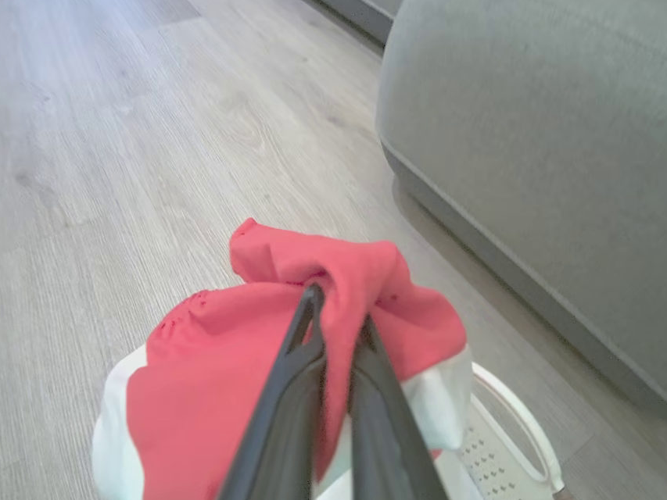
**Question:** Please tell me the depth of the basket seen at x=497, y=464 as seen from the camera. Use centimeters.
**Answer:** About 30.2 cm.

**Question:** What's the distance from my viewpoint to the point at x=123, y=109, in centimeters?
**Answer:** About 76.4 cm.

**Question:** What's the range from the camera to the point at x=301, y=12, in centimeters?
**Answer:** About 104.2 cm.

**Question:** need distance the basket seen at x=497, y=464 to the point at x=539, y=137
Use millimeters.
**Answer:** About 281 mm.

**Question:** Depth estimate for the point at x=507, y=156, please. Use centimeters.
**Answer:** About 36.6 cm.

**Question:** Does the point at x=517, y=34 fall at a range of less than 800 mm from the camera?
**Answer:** Yes.

